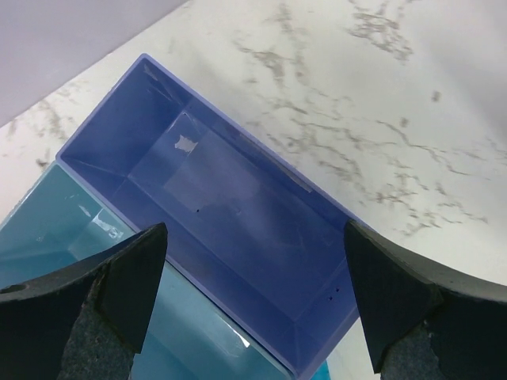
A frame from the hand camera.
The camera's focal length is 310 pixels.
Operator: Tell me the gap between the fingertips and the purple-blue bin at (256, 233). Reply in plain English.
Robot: The distance separating the purple-blue bin at (256, 233) from the fingertips is 2.6 in.
